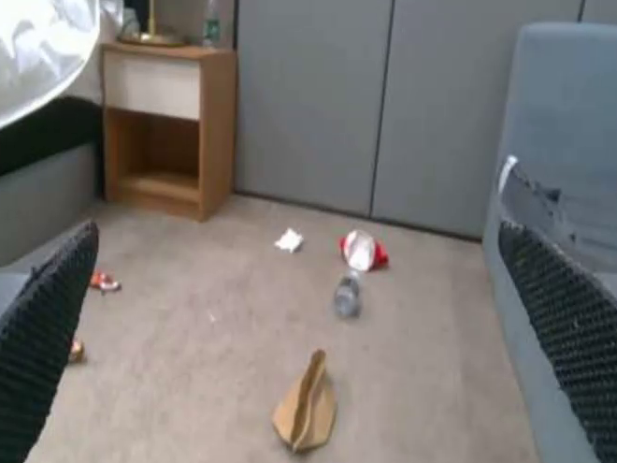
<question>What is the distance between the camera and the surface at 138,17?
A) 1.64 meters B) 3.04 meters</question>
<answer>A)</answer>
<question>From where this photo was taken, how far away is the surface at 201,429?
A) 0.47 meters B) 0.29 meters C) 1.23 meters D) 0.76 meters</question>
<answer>D)</answer>
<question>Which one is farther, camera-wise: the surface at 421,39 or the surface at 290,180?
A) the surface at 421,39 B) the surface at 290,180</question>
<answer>B)</answer>
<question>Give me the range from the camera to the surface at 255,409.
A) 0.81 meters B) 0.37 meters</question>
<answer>A)</answer>
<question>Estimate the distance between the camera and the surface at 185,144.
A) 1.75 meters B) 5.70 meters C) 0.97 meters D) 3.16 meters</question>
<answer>A)</answer>
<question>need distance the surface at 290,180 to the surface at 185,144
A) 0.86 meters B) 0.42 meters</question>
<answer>B)</answer>
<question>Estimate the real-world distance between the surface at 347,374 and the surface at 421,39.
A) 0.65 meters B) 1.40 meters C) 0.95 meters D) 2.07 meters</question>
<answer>C)</answer>
